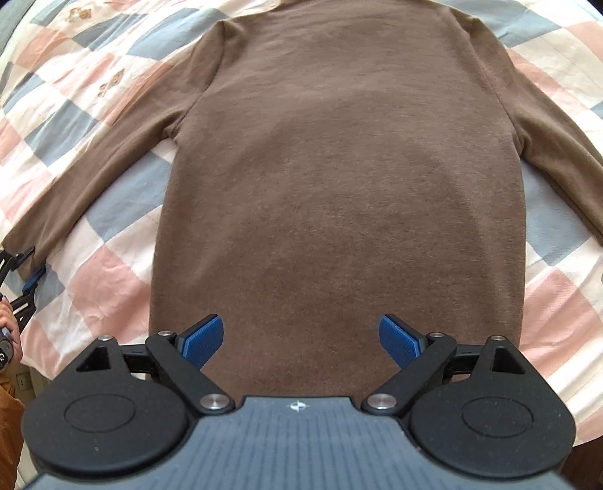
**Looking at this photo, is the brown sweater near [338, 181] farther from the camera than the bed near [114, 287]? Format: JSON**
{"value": false}

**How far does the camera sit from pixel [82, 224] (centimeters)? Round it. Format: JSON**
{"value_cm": 30}

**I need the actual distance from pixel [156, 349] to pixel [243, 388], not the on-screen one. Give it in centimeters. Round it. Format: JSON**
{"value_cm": 19}

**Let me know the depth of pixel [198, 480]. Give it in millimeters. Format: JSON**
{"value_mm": 34}

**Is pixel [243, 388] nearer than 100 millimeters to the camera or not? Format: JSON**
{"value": false}

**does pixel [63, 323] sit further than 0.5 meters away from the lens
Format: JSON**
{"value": false}

